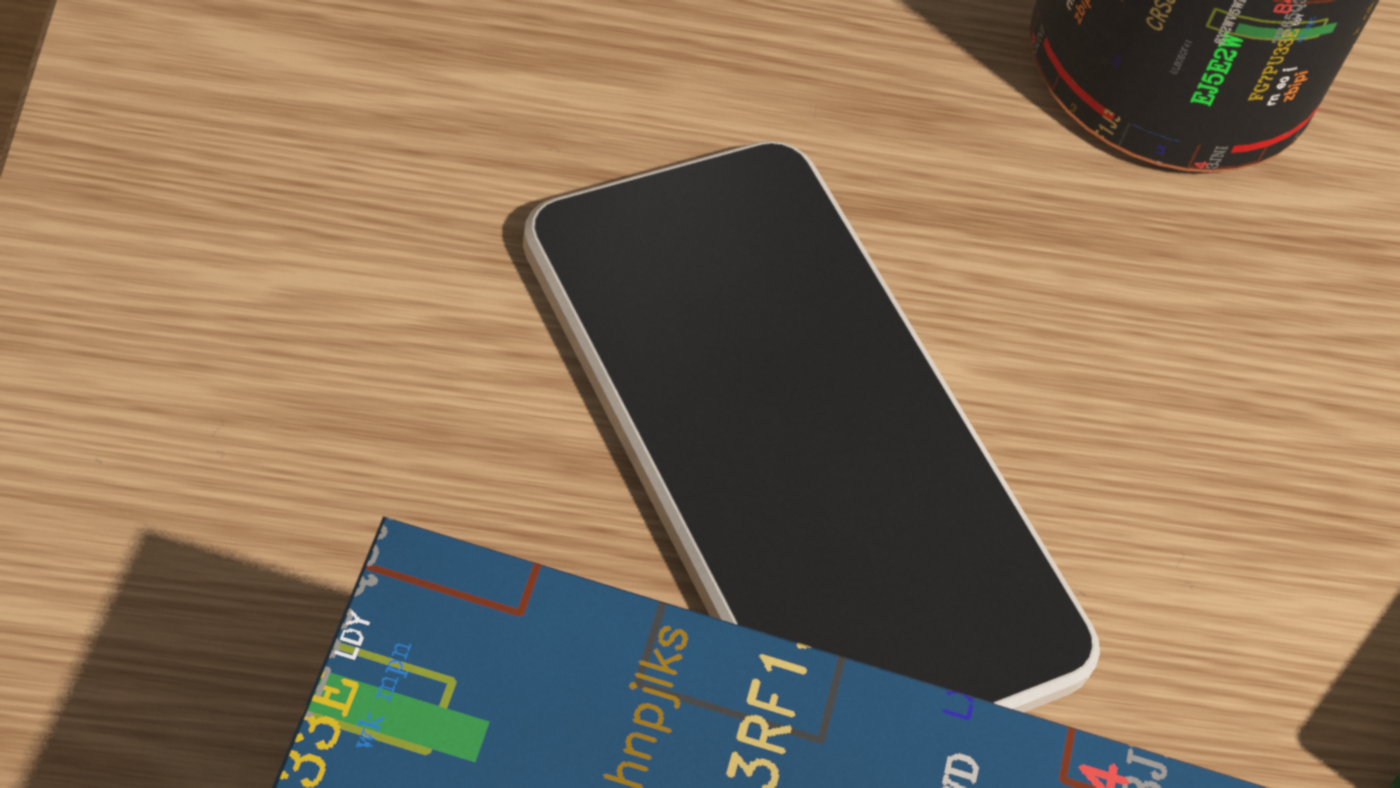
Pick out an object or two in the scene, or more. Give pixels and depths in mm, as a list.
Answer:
- phone (802, 428): 472 mm

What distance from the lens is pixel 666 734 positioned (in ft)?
1.213

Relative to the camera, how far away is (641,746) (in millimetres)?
368

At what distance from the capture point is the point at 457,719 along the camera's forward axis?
0.366m

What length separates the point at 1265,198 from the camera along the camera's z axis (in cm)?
54.0

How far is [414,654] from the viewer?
1.217 ft

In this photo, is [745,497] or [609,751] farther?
[745,497]

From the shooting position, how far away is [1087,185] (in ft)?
1.750

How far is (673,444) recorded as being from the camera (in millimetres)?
465

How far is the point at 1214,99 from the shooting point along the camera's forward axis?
514 millimetres

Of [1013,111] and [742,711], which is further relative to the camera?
[1013,111]

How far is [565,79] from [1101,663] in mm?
186

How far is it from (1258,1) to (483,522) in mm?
203

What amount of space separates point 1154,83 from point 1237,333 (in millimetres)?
61

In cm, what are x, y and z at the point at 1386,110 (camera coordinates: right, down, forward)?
(17.3, -7.2, 56.2)

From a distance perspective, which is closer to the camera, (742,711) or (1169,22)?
(742,711)

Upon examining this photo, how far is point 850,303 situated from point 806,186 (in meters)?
0.033

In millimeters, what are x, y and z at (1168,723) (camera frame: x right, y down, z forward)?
(96, 67, 455)
